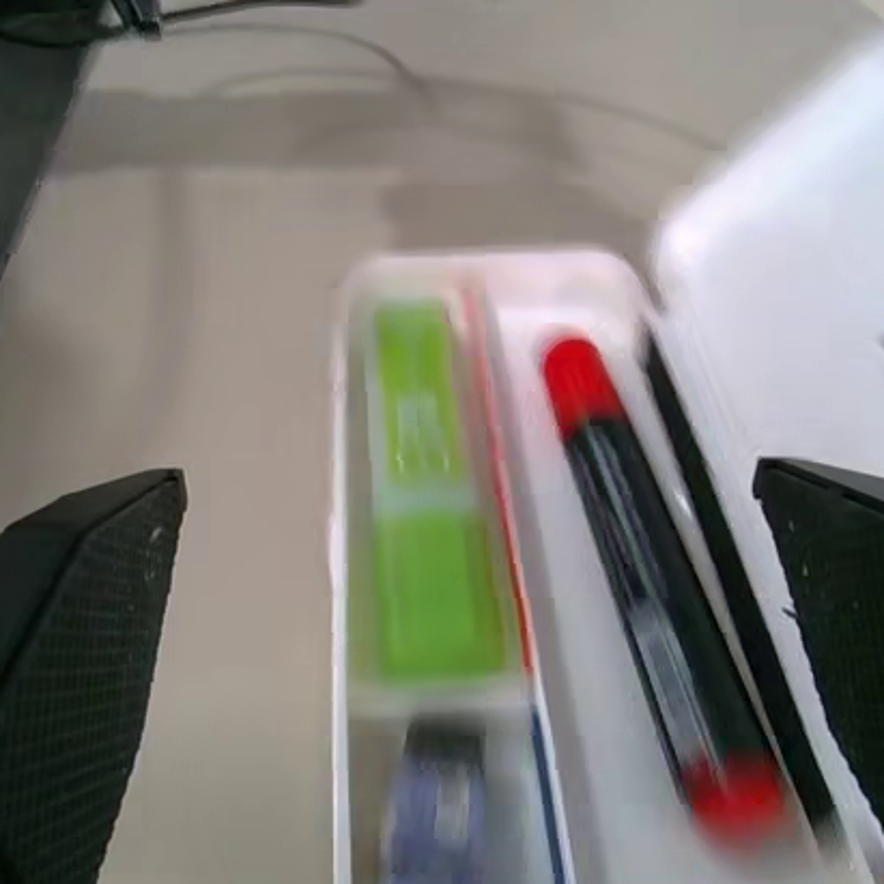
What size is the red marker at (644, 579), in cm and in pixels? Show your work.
Real size ≈ 12.9 cm
Endpoints: (547, 352), (754, 837)
Size in pixels = √((754 - 547)² + (837 - 352)²) = 527 px
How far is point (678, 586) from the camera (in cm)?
18.5
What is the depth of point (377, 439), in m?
0.22
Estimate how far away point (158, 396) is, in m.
0.25
